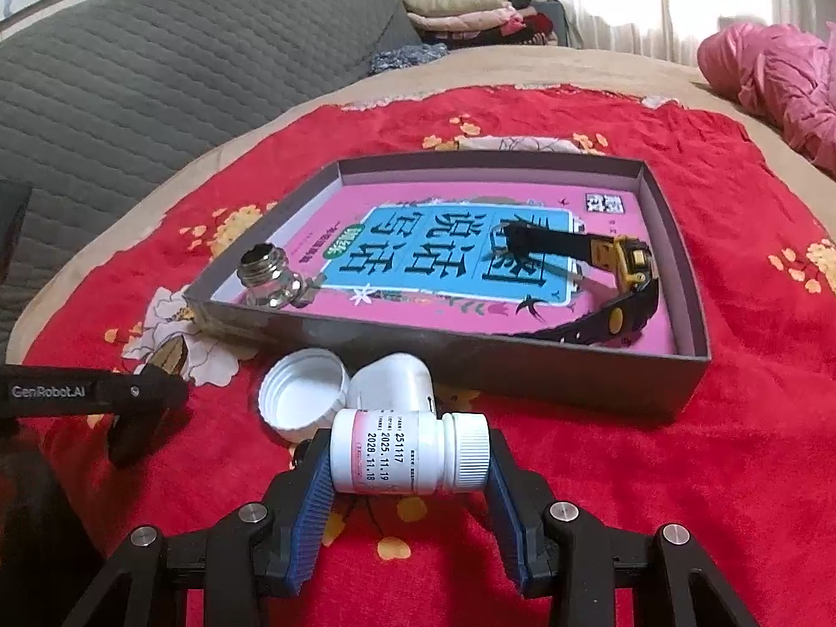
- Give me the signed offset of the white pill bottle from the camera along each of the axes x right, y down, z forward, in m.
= (-0.009, 0.031, 0.103)
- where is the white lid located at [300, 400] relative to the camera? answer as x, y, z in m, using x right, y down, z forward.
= (-0.059, 0.032, 0.193)
